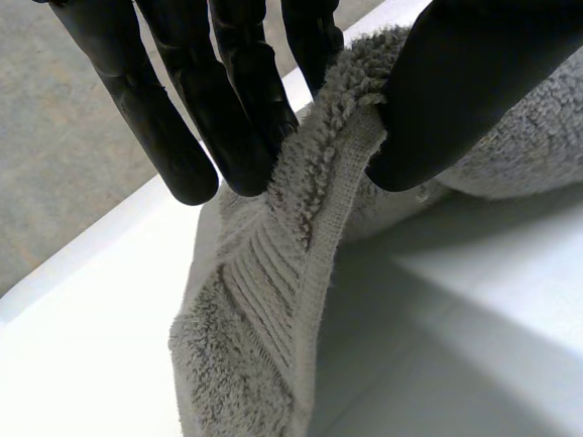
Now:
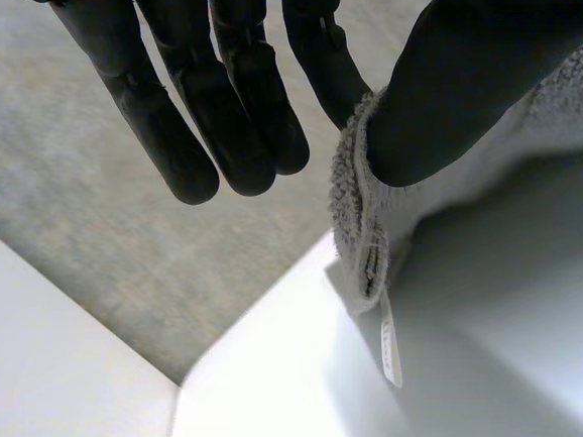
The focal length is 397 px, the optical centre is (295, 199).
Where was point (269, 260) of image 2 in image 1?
[98, 194]
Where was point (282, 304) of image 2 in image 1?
[102, 233]
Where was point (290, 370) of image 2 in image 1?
[88, 284]
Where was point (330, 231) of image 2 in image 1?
hidden
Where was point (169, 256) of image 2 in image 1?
out of view
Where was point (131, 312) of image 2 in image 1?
out of view
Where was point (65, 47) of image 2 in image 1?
out of view
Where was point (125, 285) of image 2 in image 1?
out of view
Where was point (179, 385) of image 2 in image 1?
out of view
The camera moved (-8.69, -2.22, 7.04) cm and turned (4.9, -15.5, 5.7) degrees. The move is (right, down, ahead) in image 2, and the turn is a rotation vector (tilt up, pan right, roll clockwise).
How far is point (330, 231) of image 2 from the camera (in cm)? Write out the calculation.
Same point in image 1: hidden, so can't triangulate
Depth by eye ~ 58.8 cm
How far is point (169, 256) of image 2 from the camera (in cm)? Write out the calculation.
Same point in image 1: out of view, so can't triangulate
Depth by eye ~ 55.0 cm
